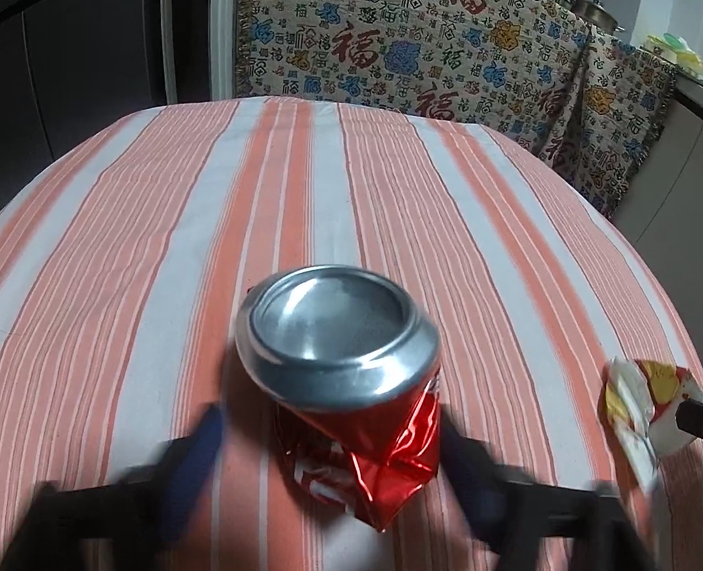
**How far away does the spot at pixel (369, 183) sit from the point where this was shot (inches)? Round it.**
I'd say 10 inches.

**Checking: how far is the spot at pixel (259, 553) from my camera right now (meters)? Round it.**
Approximately 0.09 meters.

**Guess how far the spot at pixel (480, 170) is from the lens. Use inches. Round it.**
Roughly 12 inches.

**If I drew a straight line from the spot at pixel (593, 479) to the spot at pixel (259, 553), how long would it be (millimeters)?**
My estimate is 168 millimeters.

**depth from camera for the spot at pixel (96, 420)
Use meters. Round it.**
Estimated at 0.11 meters.

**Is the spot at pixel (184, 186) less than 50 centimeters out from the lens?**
Yep

